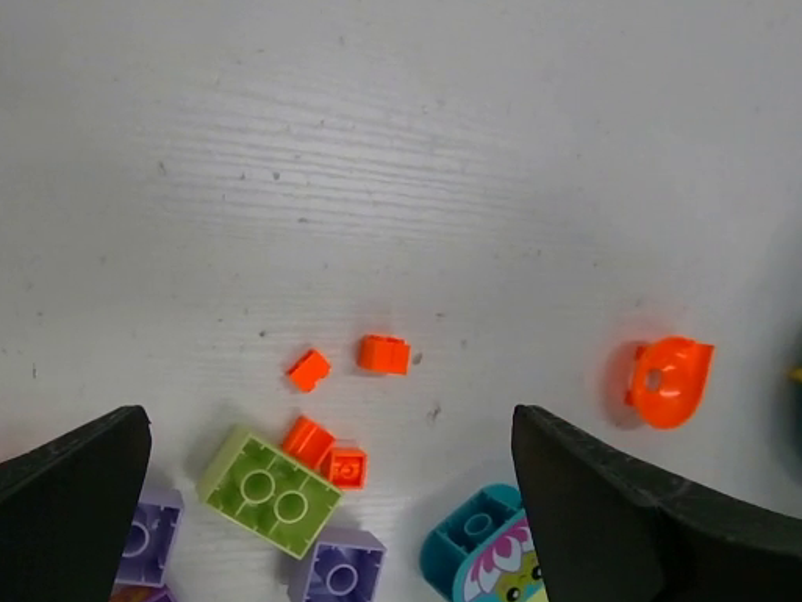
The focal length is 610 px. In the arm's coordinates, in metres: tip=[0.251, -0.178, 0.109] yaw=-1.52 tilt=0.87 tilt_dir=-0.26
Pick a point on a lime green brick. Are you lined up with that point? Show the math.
Lime green brick: at (254, 483)
Where the gripper would land if lowered vertically: (247, 374)
Gap right in the picture ≈ -0.001 m
Gap up in the picture ≈ -0.041 m
Picture right, in the arm's axes = (cos(yaw), sin(yaw)) = (cos(-1.52), sin(-1.52)) = (0.051, -0.999)
Picture up, in the arm's axes = (-sin(yaw), cos(yaw)) = (0.999, 0.051)
Move = gap right × picture right + gap up × picture up = -0.001 × (0.051, -0.999) + (-0.041) × (0.999, 0.051) = (-0.041, -0.001) m
Target = tip + move = (0.251, -0.178) + (-0.041, -0.001) = (0.210, -0.179) m
Length of the move = √((-0.041)² + (-0.001)²) = 0.041 m
Lined up (within 0.02 m)? 0.041 ≥ 0.02, so no
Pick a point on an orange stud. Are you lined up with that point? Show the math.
Orange stud: at (311, 366)
Where the gripper would land if lowered vertically: (247, 374)
Gap right in the picture ≈ 0.025 m
Gap up in the picture ≈ 0.003 m
Picture right, in the arm's axes = (cos(yaw), sin(yaw)) = (cos(-1.52), sin(-1.52)) = (0.051, -0.999)
Picture up, in the arm's axes = (-sin(yaw), cos(yaw)) = (0.999, 0.051)
Move = gap right × picture right + gap up × picture up = 0.025 × (0.051, -0.999) + 0.003 × (0.999, 0.051) = (0.004, -0.025) m
Target = tip + move = (0.251, -0.178) + (0.004, -0.025) = (0.255, -0.203) m
Length of the move = √(0.004² + (-0.025)²) = 0.025 m
Lined up (within 0.02 m)? 0.025 ≥ 0.02, so no
